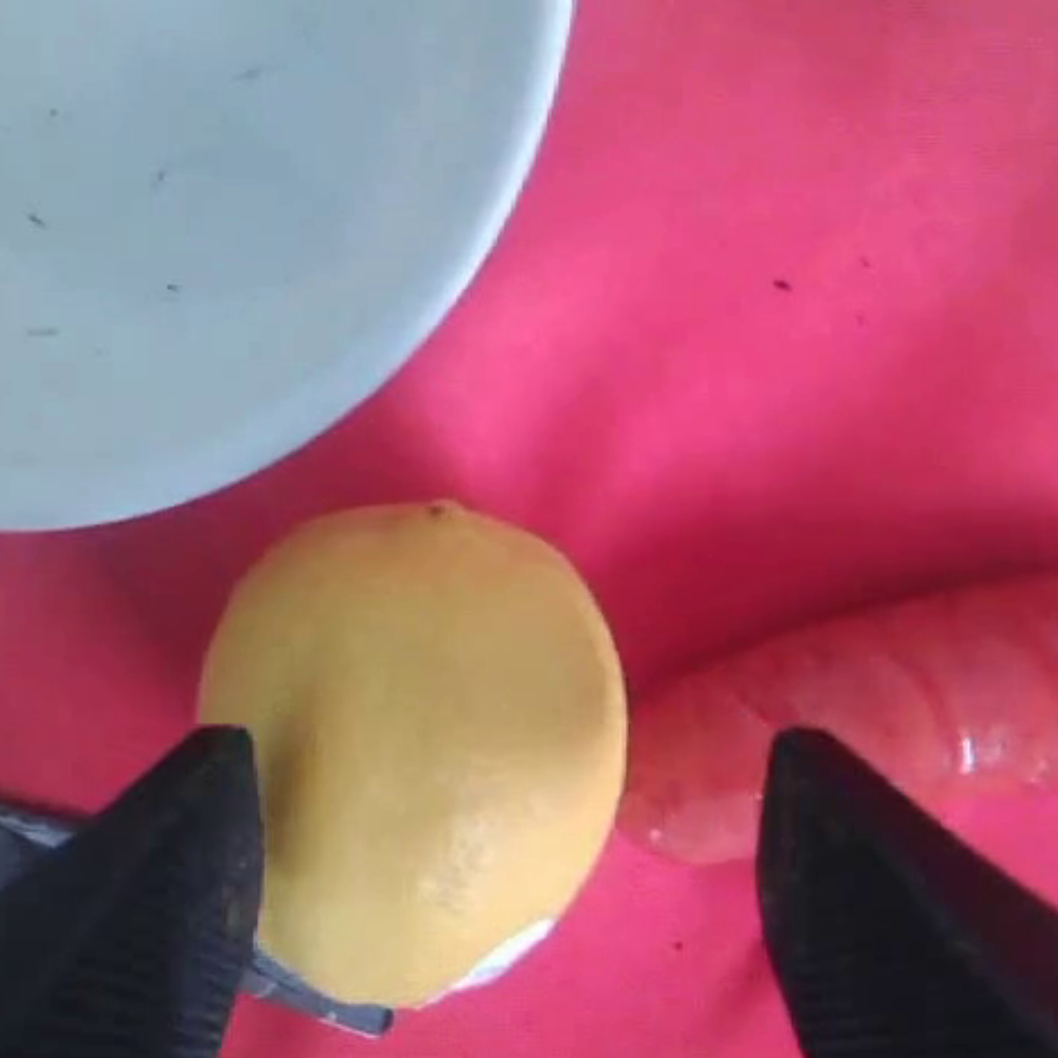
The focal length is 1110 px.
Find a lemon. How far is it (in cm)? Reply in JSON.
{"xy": [410, 749], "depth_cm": 12.4}
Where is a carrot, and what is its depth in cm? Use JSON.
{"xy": [941, 704], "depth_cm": 14.8}
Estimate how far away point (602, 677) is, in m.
0.139
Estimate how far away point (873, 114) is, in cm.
16.1
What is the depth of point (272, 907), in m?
0.131
